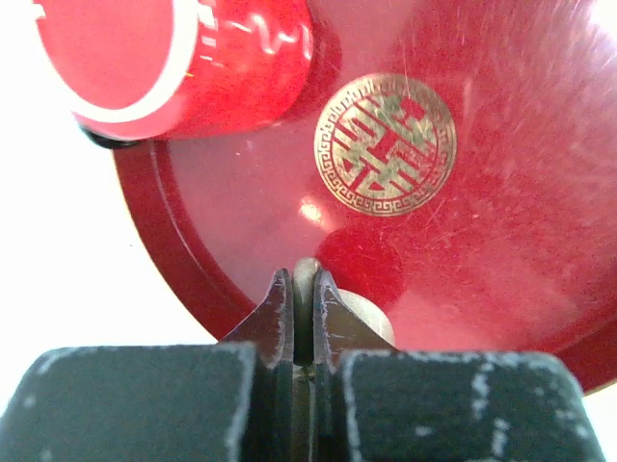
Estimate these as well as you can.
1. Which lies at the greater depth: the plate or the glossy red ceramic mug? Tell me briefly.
The plate is farther.
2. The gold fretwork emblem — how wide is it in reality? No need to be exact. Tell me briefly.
71 millimetres, roughly.
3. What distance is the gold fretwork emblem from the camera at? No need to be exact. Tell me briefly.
Maybe 190 millimetres.
